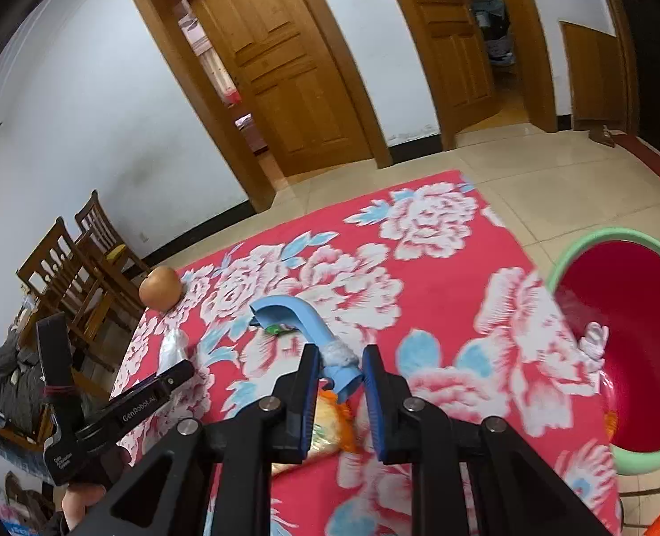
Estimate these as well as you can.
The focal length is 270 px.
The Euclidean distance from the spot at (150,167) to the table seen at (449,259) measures two hundred ten centimetres.
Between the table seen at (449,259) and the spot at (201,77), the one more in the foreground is the table seen at (449,259).
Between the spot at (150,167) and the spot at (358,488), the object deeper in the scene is the spot at (150,167).
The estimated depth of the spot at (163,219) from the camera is one hundred ninety centimetres.
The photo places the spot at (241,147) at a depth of one hundred sixty-eight centimetres.
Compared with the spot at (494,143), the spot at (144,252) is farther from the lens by seventy centimetres.
